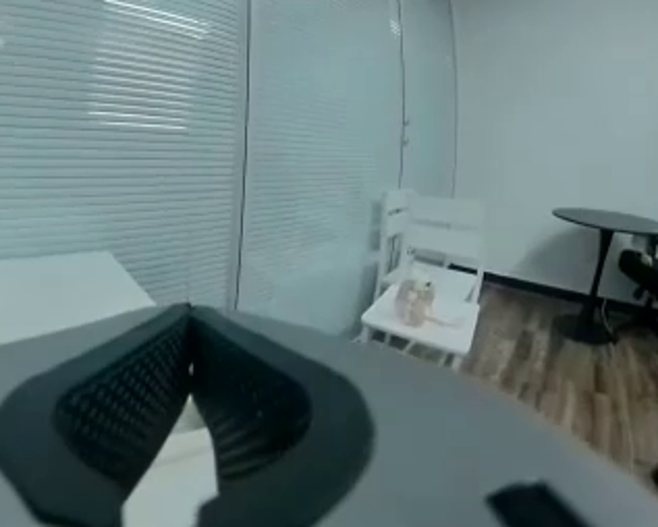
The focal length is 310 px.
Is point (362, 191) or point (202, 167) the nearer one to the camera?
point (202, 167)

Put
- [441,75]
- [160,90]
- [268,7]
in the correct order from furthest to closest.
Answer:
[441,75] → [268,7] → [160,90]

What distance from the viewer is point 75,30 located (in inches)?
14.64

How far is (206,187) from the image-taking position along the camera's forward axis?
0.78 meters

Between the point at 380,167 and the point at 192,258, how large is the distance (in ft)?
3.27

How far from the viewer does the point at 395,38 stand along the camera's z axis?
1351 millimetres

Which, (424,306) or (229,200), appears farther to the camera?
(424,306)

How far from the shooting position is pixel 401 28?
137.7 cm

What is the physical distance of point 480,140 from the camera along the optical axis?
2.29 metres

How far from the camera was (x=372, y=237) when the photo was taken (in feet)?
5.16

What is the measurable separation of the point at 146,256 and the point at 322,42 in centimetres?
93.8

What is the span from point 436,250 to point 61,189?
52.76 inches

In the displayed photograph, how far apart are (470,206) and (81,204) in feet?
4.49

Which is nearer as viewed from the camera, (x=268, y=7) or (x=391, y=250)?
(x=268, y=7)

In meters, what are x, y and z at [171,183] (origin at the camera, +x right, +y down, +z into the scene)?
(-0.382, -0.184, 0.690)

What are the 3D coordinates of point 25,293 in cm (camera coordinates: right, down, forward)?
(-47.4, 9.1, 37.3)

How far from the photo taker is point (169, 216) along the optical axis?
2.352 feet

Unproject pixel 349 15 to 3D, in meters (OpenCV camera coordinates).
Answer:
(0.159, -0.956, 1.043)

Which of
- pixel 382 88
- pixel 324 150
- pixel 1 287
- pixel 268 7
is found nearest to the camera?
pixel 1 287

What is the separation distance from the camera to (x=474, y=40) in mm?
2060

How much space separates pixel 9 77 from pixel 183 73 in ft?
1.37

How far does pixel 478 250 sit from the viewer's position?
132.1 centimetres

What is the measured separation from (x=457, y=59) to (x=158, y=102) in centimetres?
241.5
